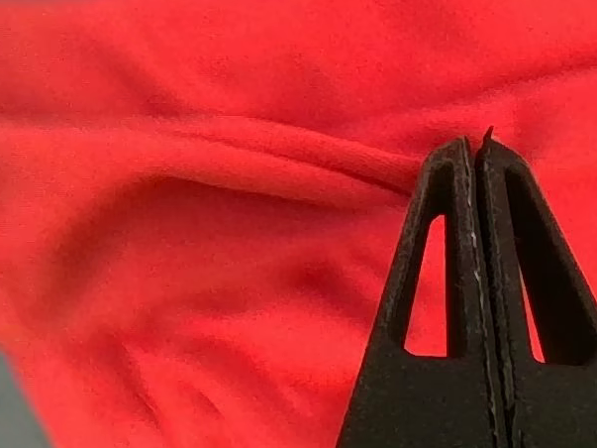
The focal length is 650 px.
Could you estimate how far the point at (275, 309) is from the camera?
(A) 3.9 inches
(B) 15.7 inches
(C) 6.2 inches
(D) 9.9 inches

(C)

Could you estimate how far the point at (410, 392) is from the camera?
(A) 0.8 inches
(B) 1.5 inches
(C) 3.1 inches

(C)

Could you estimate how far the point at (471, 5) is from the camera?
(A) 9.5 inches
(B) 5.3 inches
(C) 2.9 inches

(B)

Could you estimate how far the point at (329, 305) is from the camera?
(A) 6.2 inches
(B) 11.9 inches

(A)

Could you estimate how far the point at (434, 12) is from the camera?
(A) 3.2 inches
(B) 5.3 inches

(B)

